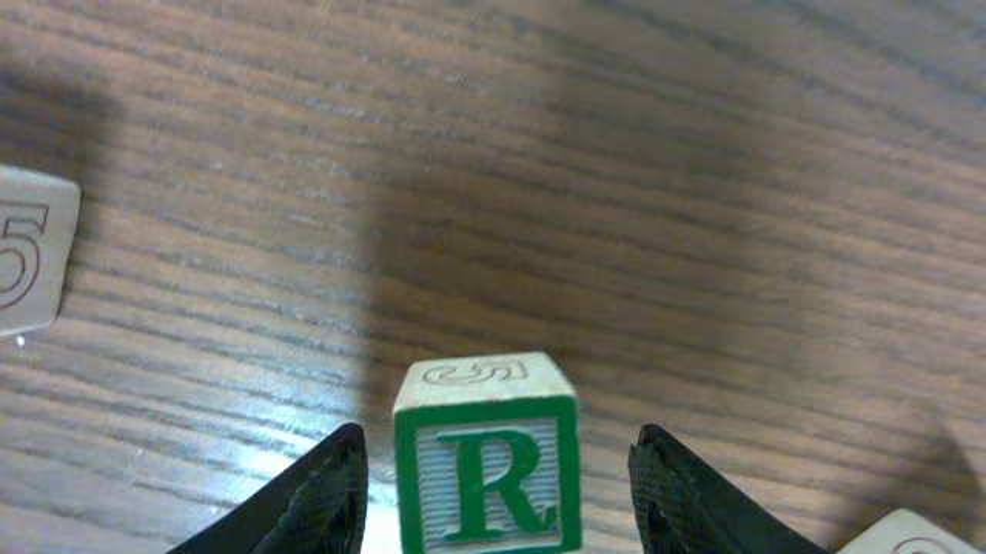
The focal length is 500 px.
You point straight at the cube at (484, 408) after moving 0.1 centimetres to the left and 1.9 centimetres up.
